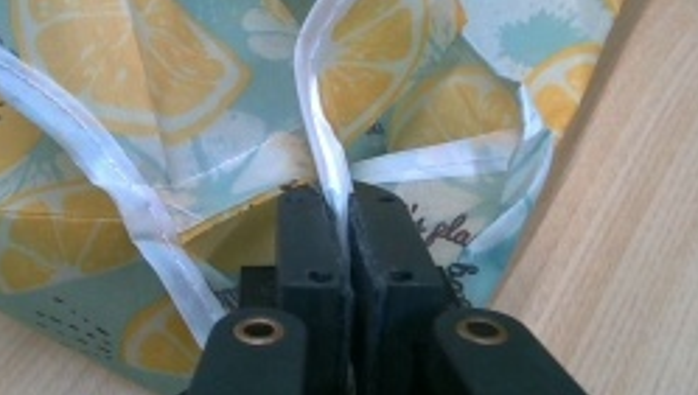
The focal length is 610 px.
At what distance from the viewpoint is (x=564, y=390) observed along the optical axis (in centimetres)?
6.4

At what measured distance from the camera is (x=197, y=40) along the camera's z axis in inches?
5.69

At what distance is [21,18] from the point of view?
0.110 metres

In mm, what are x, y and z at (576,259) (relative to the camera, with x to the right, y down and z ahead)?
(55, 15, 157)

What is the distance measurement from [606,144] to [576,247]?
1.37 inches

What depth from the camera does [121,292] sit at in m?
0.109

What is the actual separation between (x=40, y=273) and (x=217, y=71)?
0.201ft

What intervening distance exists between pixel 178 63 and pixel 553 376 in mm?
107

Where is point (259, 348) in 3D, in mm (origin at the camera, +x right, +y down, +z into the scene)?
(-10, 17, 67)

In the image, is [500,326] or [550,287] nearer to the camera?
[500,326]

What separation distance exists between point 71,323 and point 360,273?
77mm

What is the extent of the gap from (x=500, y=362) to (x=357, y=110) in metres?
0.075

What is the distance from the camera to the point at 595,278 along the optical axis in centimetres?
15.5

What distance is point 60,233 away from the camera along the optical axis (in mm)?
116

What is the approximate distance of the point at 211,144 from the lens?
0.126 metres

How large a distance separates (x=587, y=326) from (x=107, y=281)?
0.108 meters

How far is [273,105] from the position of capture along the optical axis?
14.2 centimetres

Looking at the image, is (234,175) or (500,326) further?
(234,175)

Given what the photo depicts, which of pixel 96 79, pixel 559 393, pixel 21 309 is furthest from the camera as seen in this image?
pixel 21 309

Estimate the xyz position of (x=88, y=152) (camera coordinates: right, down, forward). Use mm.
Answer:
(-44, -8, 98)

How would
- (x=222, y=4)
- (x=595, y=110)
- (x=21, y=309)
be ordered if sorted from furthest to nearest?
(x=595, y=110) → (x=222, y=4) → (x=21, y=309)

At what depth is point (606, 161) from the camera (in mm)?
173

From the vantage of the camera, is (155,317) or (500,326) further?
(155,317)
